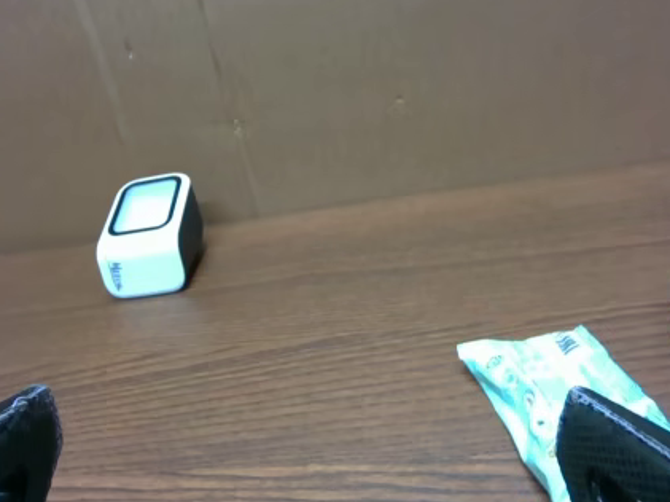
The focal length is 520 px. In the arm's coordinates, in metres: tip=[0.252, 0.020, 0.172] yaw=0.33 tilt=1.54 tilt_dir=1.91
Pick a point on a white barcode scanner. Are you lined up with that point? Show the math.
White barcode scanner: at (148, 252)
Going straight down, the gripper lands: below the picture
Error right in the picture ≈ -0.193 m
Error up in the picture ≈ 0.378 m
Picture right, in the arm's axes = (cos(yaw), sin(yaw)) = (cos(0.33), sin(0.33)) = (0.946, 0.324)
Picture up, in the arm's axes = (-sin(yaw), cos(yaw)) = (-0.324, 0.946)
Move = error right · picture right + error up · picture up = -0.193 · (0.946, 0.324) + 0.378 · (-0.324, 0.946) = (-0.305, 0.295) m
Goal = tip + move = (0.252, 0.020) + (-0.305, 0.295) = (-0.053, 0.315) m
Distance to move = √((-0.305)² + 0.295²) = 0.424 m
Lined up (within 0.02 m)? 0.424 ≥ 0.02, so no
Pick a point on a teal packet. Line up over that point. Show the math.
Teal packet: at (527, 372)
Going straight down, the gripper lands: below the picture
Error right in the picture ≈ 0.100 m
Error up in the picture ≈ 0.168 m
Picture right, in the arm's axes = (cos(yaw), sin(yaw)) = (cos(0.33), sin(0.33)) = (0.946, 0.324)
Picture up, in the arm's axes = (-sin(yaw), cos(yaw)) = (-0.324, 0.946)
Move = error right · picture right + error up · picture up = 0.100 · (0.946, 0.324) + 0.168 · (-0.324, 0.946) = (0.040, 0.191) m
Goal = tip + move = (0.252, 0.020) + (0.040, 0.191) = (0.292, 0.211) m
Distance to move = √(0.040² + 0.191²) = 0.195 m
Already lined up (within 0.02 m)? 0.195 ≥ 0.02, so no
